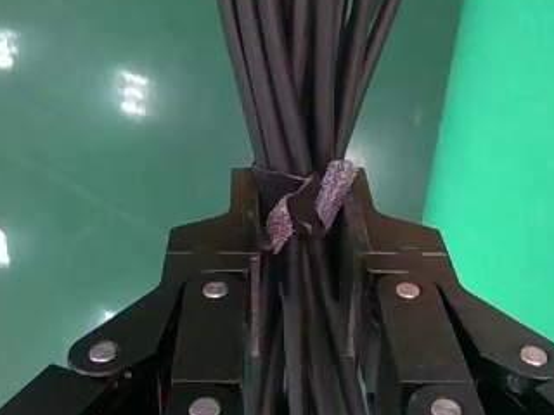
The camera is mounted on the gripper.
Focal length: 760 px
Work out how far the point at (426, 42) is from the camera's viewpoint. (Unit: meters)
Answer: 0.439 m
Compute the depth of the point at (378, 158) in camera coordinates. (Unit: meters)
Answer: 0.477 m
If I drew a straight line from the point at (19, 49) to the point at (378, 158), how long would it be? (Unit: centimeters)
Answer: 40.1 cm
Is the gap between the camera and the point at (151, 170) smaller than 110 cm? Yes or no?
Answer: Yes
